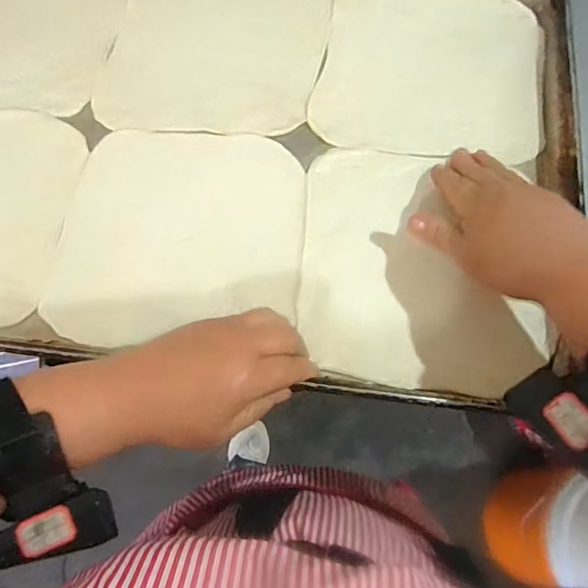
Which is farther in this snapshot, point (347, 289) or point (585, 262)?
point (347, 289)

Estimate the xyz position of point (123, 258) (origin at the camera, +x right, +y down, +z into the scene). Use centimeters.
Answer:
(-13.5, -2.7, 38.0)

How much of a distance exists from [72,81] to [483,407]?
0.429 meters

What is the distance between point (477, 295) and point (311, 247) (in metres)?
0.132

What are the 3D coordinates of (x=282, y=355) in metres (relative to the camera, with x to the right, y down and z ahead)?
(-0.010, 0.040, 0.319)

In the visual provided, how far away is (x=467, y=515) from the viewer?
50.16 inches

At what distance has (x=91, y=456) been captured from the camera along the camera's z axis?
0.886ft

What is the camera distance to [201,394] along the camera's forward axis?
282 mm

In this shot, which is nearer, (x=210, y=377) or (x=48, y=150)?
(x=210, y=377)

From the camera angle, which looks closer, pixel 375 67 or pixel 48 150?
pixel 48 150

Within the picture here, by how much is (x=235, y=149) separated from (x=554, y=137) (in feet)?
0.874

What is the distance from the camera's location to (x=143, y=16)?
455mm

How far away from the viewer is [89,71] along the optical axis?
43.5cm

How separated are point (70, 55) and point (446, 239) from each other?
0.365 meters

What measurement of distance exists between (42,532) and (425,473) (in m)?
1.188

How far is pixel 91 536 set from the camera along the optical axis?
0.270m

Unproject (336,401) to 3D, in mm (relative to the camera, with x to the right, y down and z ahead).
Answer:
(105, 285, 1310)

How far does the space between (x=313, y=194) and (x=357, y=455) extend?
1.026 m

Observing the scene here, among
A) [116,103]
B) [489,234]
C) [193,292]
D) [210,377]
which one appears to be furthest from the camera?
[116,103]

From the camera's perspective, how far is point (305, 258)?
0.393 meters

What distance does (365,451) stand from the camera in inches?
51.05

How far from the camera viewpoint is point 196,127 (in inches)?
16.71

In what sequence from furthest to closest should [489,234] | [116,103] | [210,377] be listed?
[116,103] > [489,234] > [210,377]
